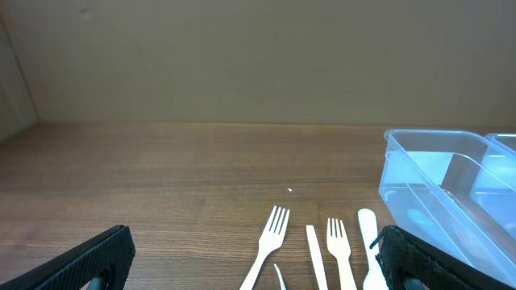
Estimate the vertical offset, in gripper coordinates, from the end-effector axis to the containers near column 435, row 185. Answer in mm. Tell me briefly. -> The gripper should go 78 millimetres down.
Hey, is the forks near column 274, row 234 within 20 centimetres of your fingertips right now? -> No.
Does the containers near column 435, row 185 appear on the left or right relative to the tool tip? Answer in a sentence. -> The lateral correction needed for the containers near column 435, row 185 is to the right.
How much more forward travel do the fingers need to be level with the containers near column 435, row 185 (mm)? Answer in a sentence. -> The along-axis distance from the fingertips to the containers near column 435, row 185 works out to 145 millimetres.
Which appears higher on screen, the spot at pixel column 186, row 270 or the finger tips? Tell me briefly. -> The finger tips are higher in the photo.
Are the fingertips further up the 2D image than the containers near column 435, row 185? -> No.
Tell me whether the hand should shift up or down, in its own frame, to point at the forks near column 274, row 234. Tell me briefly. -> It's down in the gripper's frame.
